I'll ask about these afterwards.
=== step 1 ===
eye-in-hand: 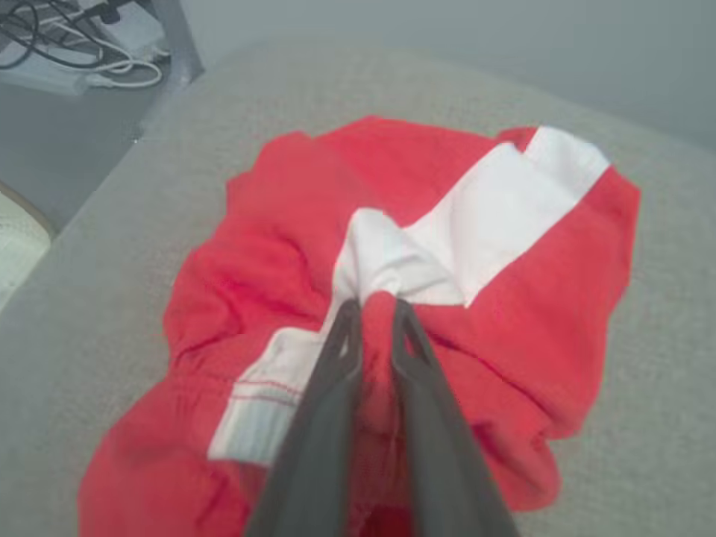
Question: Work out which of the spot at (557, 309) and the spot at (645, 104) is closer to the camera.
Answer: The spot at (557, 309).

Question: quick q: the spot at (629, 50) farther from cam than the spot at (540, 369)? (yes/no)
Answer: Yes.

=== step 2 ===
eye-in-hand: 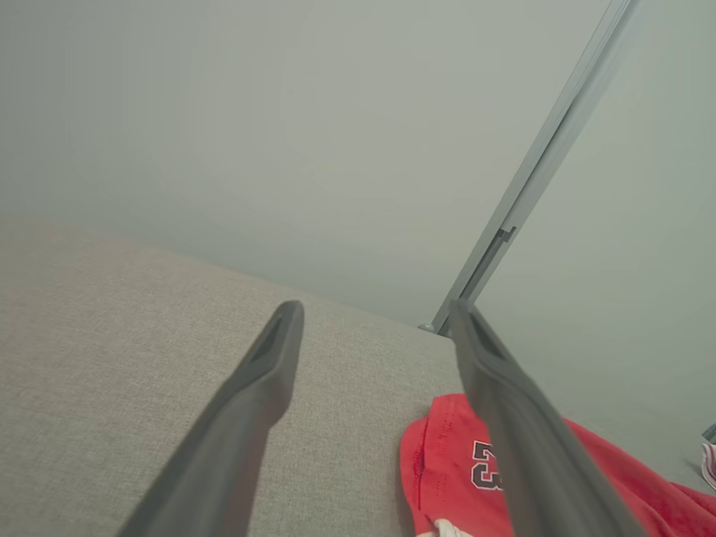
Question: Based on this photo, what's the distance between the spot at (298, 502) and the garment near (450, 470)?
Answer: 107 millimeters.

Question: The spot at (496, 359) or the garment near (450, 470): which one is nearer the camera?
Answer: The spot at (496, 359).

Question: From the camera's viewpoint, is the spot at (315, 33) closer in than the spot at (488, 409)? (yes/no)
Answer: No.

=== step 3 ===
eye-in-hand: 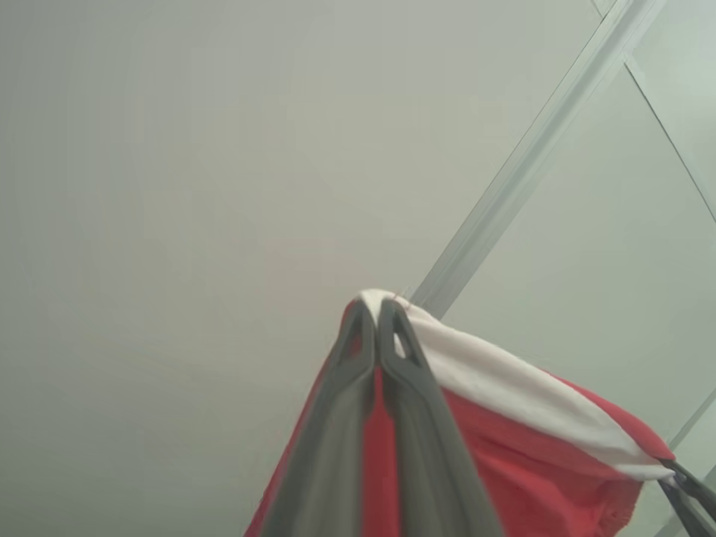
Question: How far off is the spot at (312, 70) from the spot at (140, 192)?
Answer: 220 millimeters.

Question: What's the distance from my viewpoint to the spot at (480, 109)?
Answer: 460 millimeters.

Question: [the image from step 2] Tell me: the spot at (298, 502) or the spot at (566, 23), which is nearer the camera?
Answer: The spot at (298, 502).

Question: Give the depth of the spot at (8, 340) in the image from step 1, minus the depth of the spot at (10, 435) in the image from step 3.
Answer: -270 millimeters.

